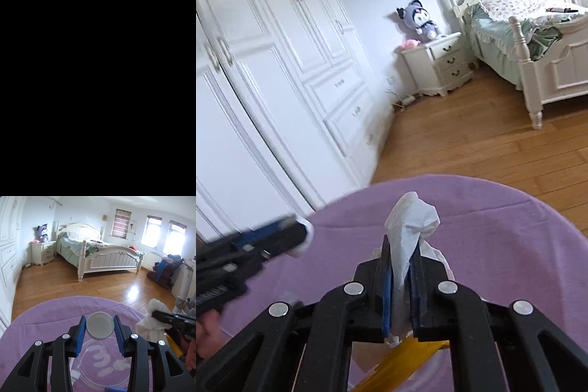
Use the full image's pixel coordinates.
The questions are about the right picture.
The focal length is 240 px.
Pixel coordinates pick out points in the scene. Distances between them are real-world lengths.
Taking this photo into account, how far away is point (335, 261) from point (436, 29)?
286.7 centimetres

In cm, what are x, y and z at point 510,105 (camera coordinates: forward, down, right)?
(163.9, -70.1, 93.1)

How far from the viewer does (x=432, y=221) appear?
108mm

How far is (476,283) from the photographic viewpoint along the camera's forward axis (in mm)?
227

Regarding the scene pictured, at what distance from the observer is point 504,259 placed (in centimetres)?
22.9

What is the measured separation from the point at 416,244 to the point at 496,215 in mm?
207

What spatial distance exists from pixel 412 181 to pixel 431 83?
7.887 feet

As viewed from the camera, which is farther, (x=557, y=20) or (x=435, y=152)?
(x=435, y=152)

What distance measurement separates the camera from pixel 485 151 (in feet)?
4.424

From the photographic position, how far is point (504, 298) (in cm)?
19.9

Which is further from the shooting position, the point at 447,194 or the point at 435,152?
the point at 435,152

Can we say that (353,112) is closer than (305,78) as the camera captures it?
No

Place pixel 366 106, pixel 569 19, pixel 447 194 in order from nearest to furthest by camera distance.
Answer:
1. pixel 447 194
2. pixel 569 19
3. pixel 366 106

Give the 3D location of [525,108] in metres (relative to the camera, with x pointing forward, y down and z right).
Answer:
(1.514, -0.645, 0.997)

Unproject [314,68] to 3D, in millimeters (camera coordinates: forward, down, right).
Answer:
(1222, -739, -461)

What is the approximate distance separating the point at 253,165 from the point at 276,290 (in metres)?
0.586

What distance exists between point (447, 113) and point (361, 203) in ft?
6.104

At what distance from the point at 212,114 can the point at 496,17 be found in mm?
2921

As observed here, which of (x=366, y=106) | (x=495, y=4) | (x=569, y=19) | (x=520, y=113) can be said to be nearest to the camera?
(x=569, y=19)

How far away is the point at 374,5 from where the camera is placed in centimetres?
205.9

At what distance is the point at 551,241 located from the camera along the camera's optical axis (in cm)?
21.0

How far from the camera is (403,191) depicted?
1.283 feet

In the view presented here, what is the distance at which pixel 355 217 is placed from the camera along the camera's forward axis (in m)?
0.399
